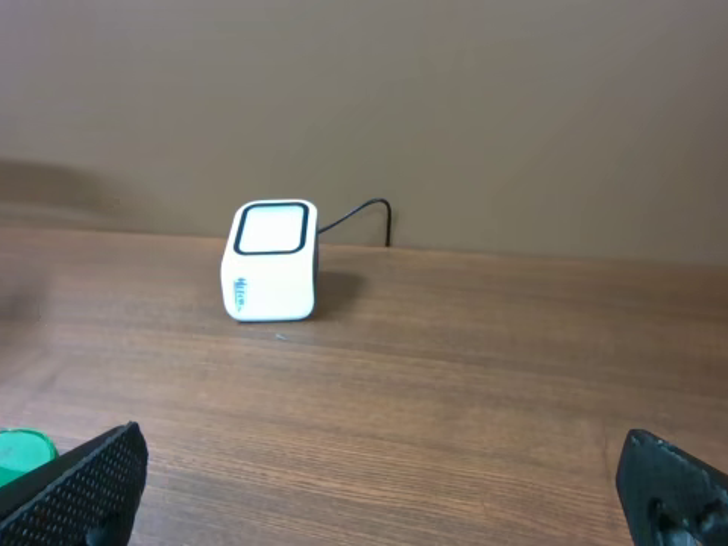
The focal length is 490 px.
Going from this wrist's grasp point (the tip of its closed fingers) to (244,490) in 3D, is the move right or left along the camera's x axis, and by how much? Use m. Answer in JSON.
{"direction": "left", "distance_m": 0.077}

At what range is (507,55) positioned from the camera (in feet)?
1.664

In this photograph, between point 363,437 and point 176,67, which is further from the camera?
point 176,67

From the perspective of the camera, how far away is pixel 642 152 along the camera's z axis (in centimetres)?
52.0

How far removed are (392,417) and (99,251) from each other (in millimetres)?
510

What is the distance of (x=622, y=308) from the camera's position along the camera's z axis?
18.86 inches

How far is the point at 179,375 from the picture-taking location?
42.0 centimetres

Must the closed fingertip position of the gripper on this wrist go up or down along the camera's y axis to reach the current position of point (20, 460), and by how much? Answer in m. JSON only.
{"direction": "down", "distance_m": 0.052}

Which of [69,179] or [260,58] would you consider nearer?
[260,58]

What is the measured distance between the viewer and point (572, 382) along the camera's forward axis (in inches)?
15.14

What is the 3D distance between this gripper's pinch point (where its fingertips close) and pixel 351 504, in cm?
22.8

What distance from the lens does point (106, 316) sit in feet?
1.696

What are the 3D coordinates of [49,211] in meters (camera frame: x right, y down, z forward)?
(-0.472, -0.092, 0.753)

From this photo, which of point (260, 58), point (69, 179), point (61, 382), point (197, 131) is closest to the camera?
point (61, 382)

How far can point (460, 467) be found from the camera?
1.035 feet

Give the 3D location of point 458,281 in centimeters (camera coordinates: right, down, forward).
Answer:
(10.7, 0.9, 54.9)

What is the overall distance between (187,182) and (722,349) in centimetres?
63.8

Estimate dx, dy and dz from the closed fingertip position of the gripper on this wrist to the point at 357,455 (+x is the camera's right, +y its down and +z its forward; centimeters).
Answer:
(-0.8, 8.8, 23.5)

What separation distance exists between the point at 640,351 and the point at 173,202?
0.599 meters

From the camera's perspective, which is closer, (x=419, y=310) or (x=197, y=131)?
(x=419, y=310)

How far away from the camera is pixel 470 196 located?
0.589 m

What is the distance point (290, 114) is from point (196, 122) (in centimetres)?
12.8

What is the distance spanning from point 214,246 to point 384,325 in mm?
310

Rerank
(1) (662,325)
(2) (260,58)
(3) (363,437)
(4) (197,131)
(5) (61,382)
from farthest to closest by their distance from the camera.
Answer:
(4) (197,131) → (2) (260,58) → (1) (662,325) → (5) (61,382) → (3) (363,437)

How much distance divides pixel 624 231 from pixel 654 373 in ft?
0.756

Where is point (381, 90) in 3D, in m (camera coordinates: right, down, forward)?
(0.020, -0.207, 0.556)

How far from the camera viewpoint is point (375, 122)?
1.884ft
